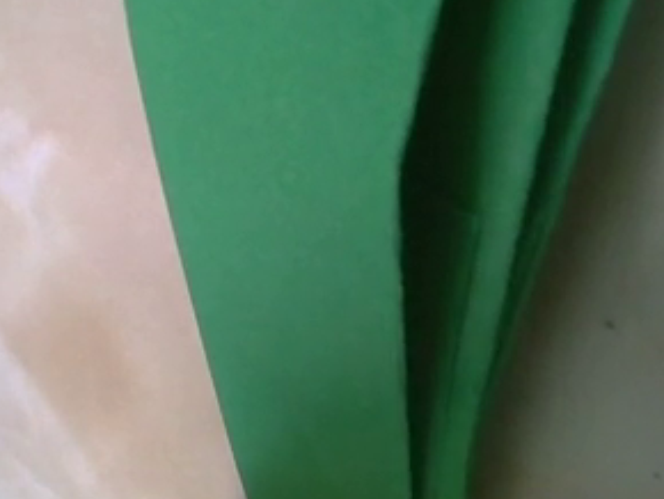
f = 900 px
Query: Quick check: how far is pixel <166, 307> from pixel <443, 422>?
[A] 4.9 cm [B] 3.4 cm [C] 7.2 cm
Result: B
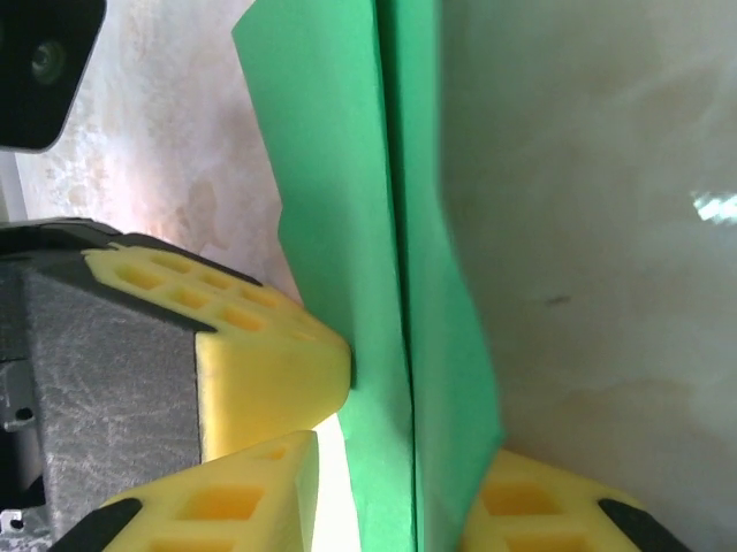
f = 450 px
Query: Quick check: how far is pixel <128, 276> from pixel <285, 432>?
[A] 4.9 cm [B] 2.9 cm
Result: A
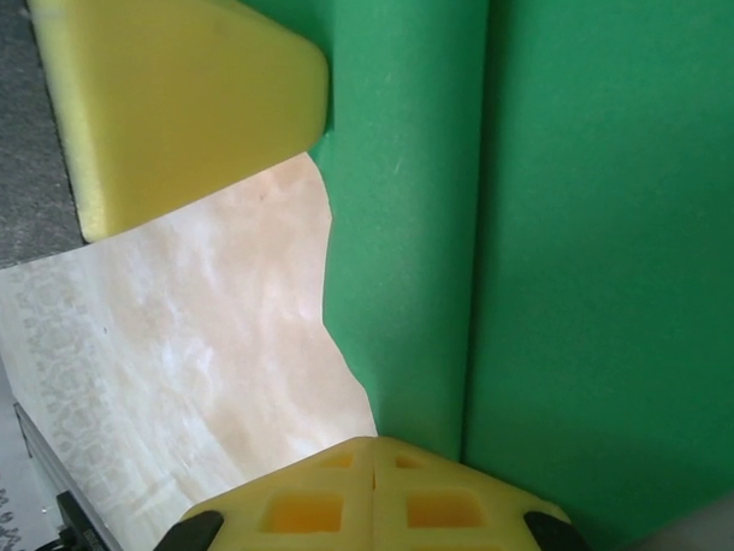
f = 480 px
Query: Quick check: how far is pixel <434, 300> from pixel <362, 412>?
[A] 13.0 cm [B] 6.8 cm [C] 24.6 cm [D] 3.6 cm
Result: D
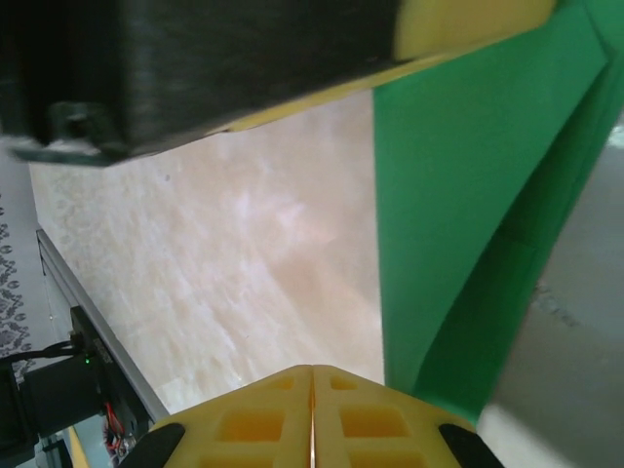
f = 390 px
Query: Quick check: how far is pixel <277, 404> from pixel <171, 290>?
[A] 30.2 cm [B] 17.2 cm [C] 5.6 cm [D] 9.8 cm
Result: B
